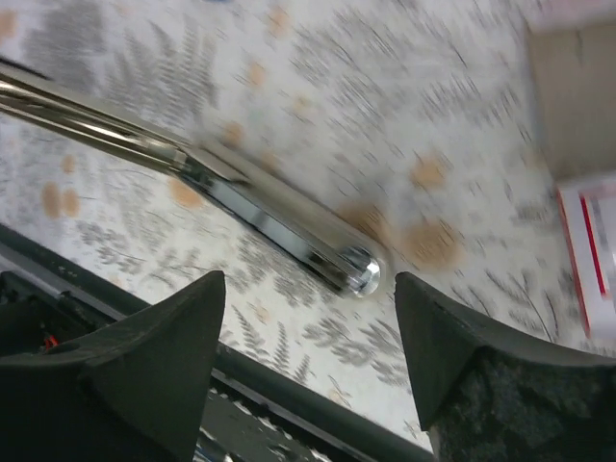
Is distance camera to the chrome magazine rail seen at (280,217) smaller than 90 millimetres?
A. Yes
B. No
B
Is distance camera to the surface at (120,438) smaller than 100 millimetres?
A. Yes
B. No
A
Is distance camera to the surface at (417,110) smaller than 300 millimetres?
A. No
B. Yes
B
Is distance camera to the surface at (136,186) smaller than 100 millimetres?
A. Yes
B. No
B
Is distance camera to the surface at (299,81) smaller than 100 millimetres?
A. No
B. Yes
A
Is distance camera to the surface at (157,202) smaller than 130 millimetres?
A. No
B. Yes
A
